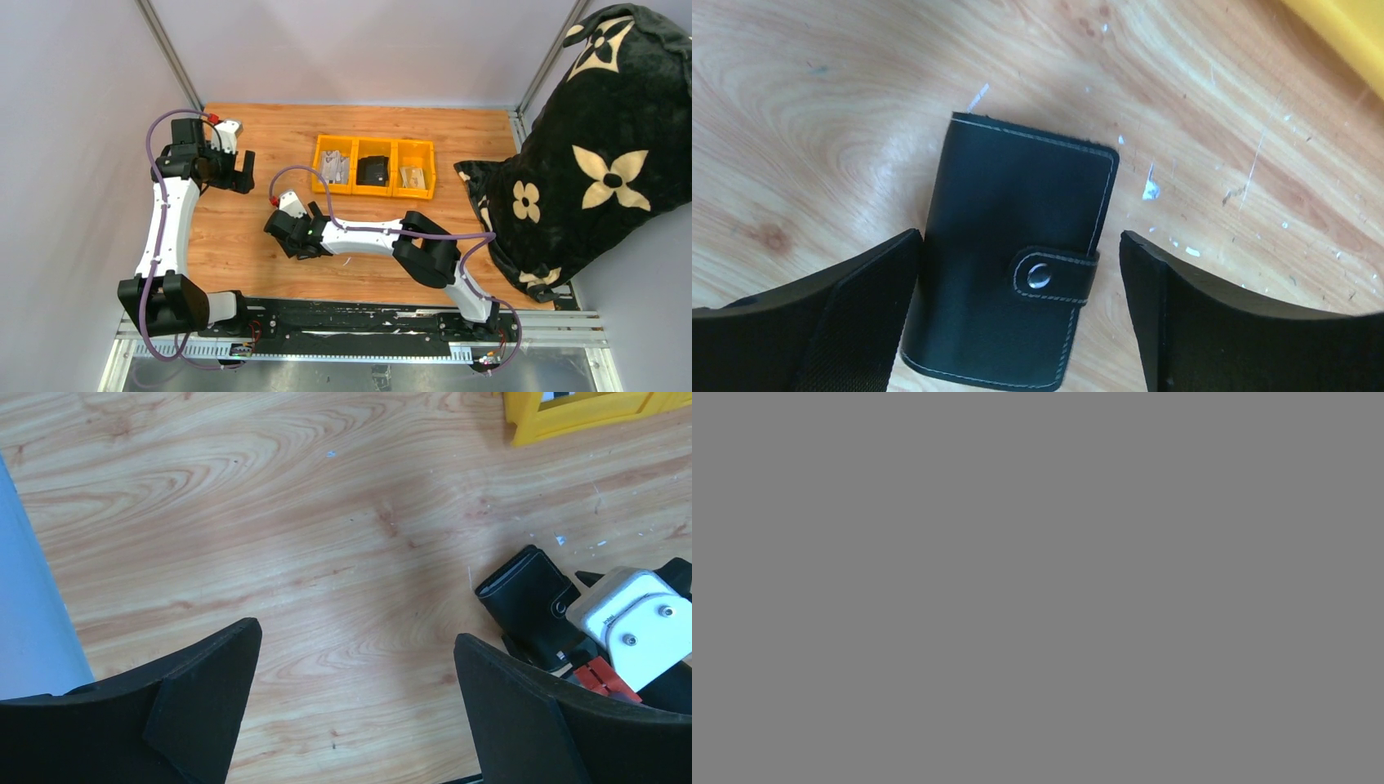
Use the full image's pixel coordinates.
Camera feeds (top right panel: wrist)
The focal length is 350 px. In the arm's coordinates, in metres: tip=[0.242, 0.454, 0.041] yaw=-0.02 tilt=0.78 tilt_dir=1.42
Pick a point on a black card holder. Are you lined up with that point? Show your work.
Black card holder: at (1022, 188)
Going straight down, the gripper lands at: (1020, 239)
Gap right in the image ≈ 0.000 m
Gap up in the image ≈ 0.023 m
Image right, in the arm's axes = (cos(yaw), sin(yaw)) = (cos(-0.02), sin(-0.02)) = (1.000, -0.020)
Image up, in the arm's axes = (-sin(yaw), cos(yaw)) = (0.020, 1.000)
Move = gap right × image right + gap up × image up = 0.000 × (1.000, -0.020) + 0.023 × (0.020, 1.000) = (0.000, 0.023) m
New position = tip + move = (0.242, 0.454) + (0.000, 0.023) = (0.242, 0.477) m
Length of the move = √(0.000² + 0.023²) = 0.023 m
Lined up (within 0.02 m)? 0.023 ≥ 0.02, so no
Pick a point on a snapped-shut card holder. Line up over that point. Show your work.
Snapped-shut card holder: at (1018, 212)
Going straight down, the gripper lands at: (1020, 239)
Gap right in the image ≈ -0.002 m
Gap up in the image ≈ 0.014 m
Image right, in the arm's axes = (cos(yaw), sin(yaw)) = (cos(-0.02), sin(-0.02)) = (1.000, -0.020)
Image up, in the arm's axes = (-sin(yaw), cos(yaw)) = (0.020, 1.000)
Move = gap right × image right + gap up × image up = -0.002 × (1.000, -0.020) + 0.014 × (0.020, 1.000) = (-0.002, 0.014) m
New position = tip + move = (0.242, 0.454) + (-0.002, 0.014) = (0.240, 0.468) m
Length of the move = √((-0.002)² + 0.014²) = 0.014 m
Lined up already (within 0.02 m)? 0.014 < 0.02, so yes
